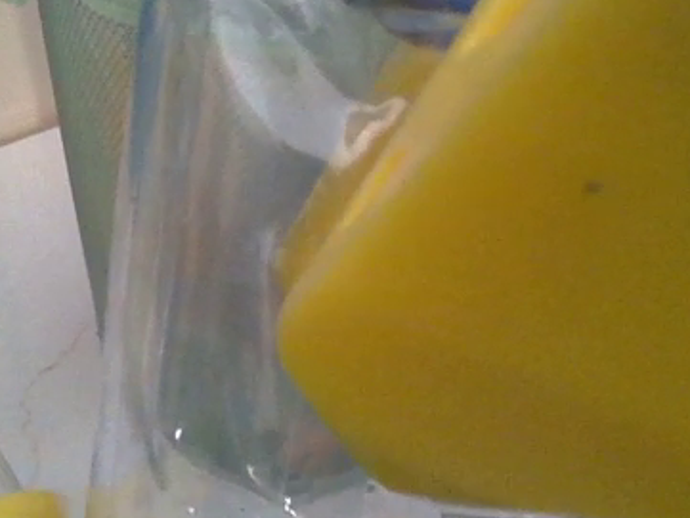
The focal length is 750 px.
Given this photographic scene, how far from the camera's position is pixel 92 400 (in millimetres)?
436

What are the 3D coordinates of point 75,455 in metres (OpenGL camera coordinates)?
(-0.146, -0.106, -0.406)

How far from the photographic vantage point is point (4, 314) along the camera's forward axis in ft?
1.57

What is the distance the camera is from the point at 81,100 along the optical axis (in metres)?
0.28

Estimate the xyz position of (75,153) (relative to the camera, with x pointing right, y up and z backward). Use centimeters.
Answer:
(-11.0, 4.3, -30.7)

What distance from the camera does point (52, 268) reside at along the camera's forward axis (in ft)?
1.69

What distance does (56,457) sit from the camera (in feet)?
1.32

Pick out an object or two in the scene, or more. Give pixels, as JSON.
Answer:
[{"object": "clear bottle", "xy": [213, 270]}]

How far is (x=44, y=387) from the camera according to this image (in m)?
0.44

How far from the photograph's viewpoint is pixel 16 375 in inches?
17.38

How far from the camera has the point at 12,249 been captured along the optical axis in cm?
52.5
